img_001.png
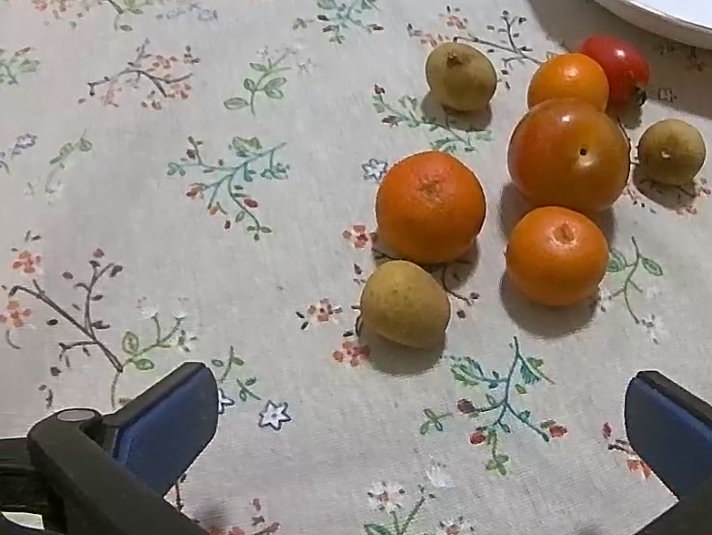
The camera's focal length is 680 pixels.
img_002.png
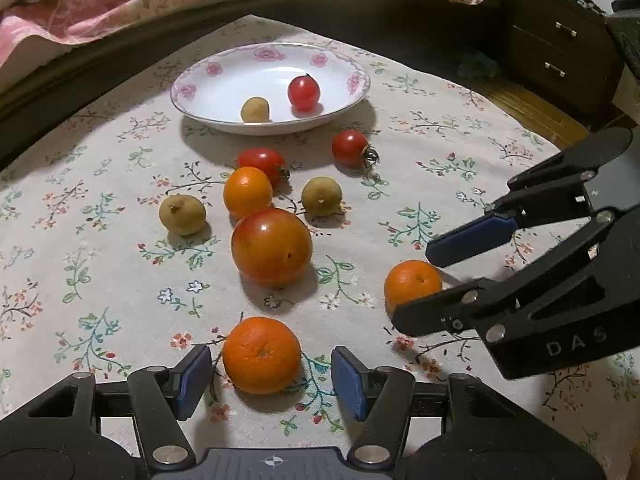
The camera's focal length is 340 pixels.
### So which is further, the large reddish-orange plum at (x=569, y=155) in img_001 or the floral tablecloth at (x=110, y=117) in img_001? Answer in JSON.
{"result": "floral tablecloth"}

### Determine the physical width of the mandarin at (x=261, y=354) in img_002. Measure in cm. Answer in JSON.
{"result_cm": 3.4}

